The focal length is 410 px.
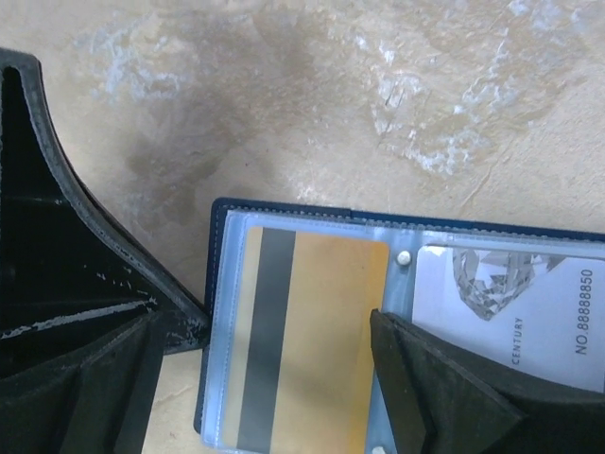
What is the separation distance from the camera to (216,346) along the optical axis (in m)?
0.162

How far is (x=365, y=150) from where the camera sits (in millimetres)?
165

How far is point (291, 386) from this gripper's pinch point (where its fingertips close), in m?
0.034

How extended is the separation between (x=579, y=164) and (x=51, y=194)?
16.6 cm

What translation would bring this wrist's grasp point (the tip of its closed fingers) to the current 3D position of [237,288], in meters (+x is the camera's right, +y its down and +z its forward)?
(-0.013, -0.004, 0.013)

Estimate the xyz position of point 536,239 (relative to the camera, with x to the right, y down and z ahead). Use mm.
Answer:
(75, 4, 136)

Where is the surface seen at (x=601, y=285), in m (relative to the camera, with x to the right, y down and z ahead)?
(0.088, 0.017, 0.126)

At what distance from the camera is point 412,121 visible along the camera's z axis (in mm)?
160

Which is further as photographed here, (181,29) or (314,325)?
(181,29)

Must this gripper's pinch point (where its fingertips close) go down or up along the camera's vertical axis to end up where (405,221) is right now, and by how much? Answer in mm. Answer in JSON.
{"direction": "up", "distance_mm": 30}

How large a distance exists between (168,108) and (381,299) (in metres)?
0.133

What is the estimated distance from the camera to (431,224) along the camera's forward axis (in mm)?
155

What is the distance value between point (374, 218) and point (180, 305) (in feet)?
0.267

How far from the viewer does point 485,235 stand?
0.456ft

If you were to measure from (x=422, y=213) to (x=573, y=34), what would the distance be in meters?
0.078

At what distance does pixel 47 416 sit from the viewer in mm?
69

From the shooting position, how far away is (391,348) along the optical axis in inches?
5.04

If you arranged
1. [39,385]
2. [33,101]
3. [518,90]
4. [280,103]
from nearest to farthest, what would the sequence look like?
1. [39,385]
2. [33,101]
3. [518,90]
4. [280,103]

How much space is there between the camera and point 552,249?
0.429 feet

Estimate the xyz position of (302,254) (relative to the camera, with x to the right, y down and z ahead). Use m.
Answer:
(0.000, 0.010, 0.154)

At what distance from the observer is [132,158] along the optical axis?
19.9cm

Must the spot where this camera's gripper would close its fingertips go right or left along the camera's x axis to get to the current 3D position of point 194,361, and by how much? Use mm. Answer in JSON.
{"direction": "left", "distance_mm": 37}

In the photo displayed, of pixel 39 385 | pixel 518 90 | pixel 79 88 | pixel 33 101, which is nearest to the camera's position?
pixel 39 385

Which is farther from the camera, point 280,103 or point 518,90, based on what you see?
point 280,103

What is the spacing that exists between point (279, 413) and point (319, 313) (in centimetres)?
4.2

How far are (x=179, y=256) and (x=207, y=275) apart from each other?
2.0 centimetres

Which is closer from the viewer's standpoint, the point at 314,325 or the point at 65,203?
the point at 65,203
